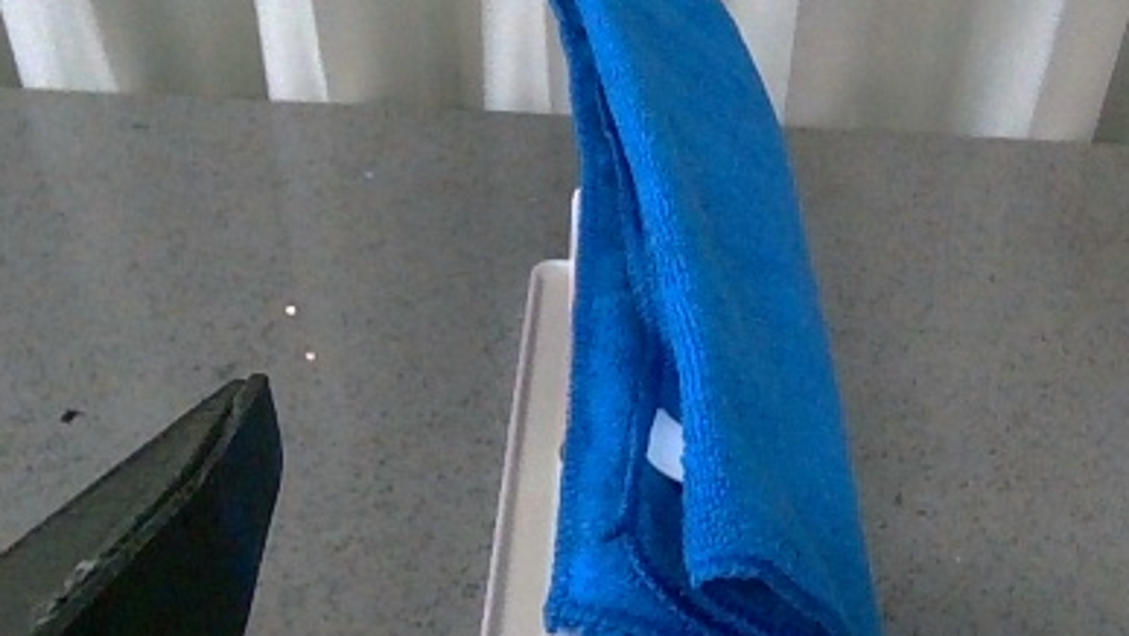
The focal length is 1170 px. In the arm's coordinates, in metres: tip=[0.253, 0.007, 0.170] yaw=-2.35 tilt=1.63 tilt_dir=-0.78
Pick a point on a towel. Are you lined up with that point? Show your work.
Towel: at (707, 374)
Spot straight below the gripper: below the picture
Gap right in the picture ≈ 0.014 m
Gap up in the picture ≈ 0.156 m
Picture right, in the arm's axes = (cos(yaw), sin(yaw)) = (cos(-2.35), sin(-2.35)) = (-0.703, -0.711)
Picture up, in the arm's axes = (-sin(yaw), cos(yaw)) = (0.711, -0.703)
Move = gap right · picture right + gap up · picture up = 0.014 · (-0.703, -0.711) + 0.156 · (0.711, -0.703) = (0.101, -0.120) m
Target = tip + move = (0.253, 0.007) + (0.101, -0.120) = (0.354, -0.113) m
Length of the move = √(0.101² + (-0.120)²) = 0.157 m
Lined up (within 0.02 m)? 0.157 ≥ 0.02, so no
